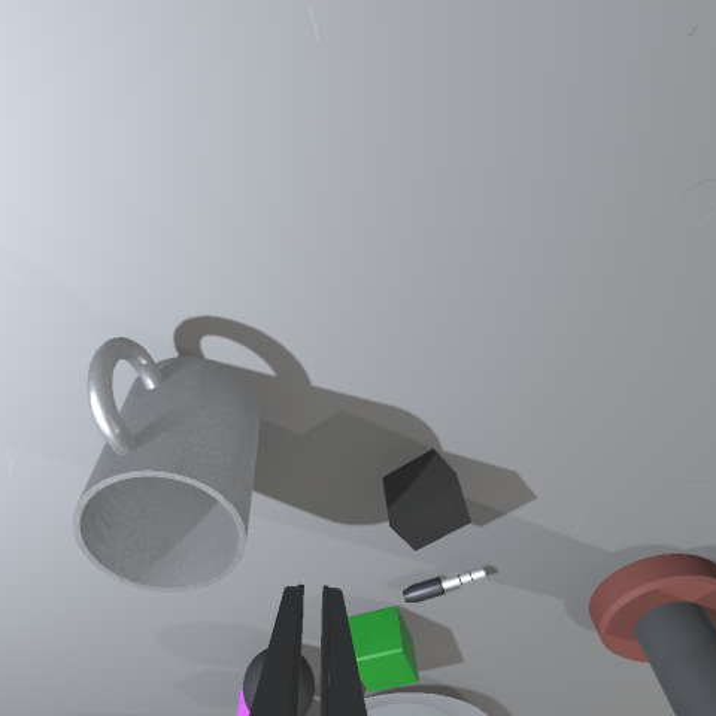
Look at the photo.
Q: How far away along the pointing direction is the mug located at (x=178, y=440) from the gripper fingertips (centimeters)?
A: ~10.9 centimeters
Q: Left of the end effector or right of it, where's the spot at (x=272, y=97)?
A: left
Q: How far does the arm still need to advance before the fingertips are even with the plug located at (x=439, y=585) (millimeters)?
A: ~177 millimeters
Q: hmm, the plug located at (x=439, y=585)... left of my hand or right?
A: right
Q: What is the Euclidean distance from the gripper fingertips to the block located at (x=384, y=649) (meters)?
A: ~0.291 meters
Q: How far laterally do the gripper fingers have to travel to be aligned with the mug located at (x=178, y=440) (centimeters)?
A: left 6.0 centimeters
